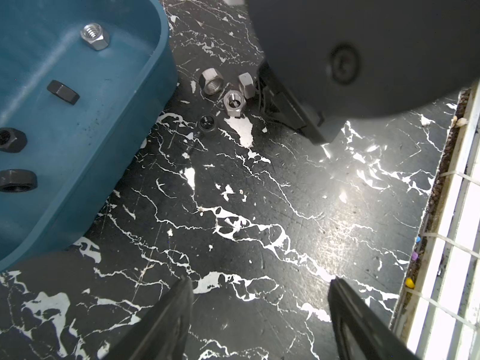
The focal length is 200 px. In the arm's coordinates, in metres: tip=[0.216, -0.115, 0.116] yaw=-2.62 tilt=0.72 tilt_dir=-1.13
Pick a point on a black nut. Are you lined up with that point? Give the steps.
Black nut: at (23, 178)
Going straight down, the gripper lands at: (255, 257)
Offset right in the picture ≈ -0.215 m
Offset up in the picture ≈ 0.071 m
Picture right, in the arm's axes = (cos(yaw), sin(yaw)) = (cos(-2.62), sin(-2.62)) = (-0.867, -0.498)
Picture up, in the arm's axes = (-sin(yaw), cos(yaw)) = (0.498, -0.867)
Move = offset right * picture right + offset up * picture up = -0.215 * (-0.867, -0.498) + 0.071 * (0.498, -0.867) = (0.222, 0.046) m
Target = tip + move = (0.216, -0.115) + (0.222, 0.046) = (0.438, -0.069) m
Length of the move = sqrt(0.222^2 + 0.046^2) = 0.227 m
Lined up (within 0.02 m)? 0.227 >= 0.02, so no
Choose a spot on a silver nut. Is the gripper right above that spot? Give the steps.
Silver nut: at (93, 34)
Going straight down, the gripper lands at: (255, 257)
Offset right in the picture ≈ -0.180 m
Offset up in the picture ≈ 0.223 m
Picture right, in the arm's axes = (cos(yaw), sin(yaw)) = (cos(-2.62), sin(-2.62)) = (-0.867, -0.498)
Picture up, in the arm's axes = (-sin(yaw), cos(yaw)) = (0.498, -0.867)
Move = offset right * picture right + offset up * picture up = -0.180 * (-0.867, -0.498) + 0.223 * (0.498, -0.867) = (0.267, -0.104) m
Target = tip + move = (0.216, -0.115) + (0.267, -0.104) = (0.483, -0.219) m
Length of the move = sqrt(0.267^2 + (-0.104)^2) = 0.287 m
Lined up (within 0.02 m)? 0.287 >= 0.02, so no
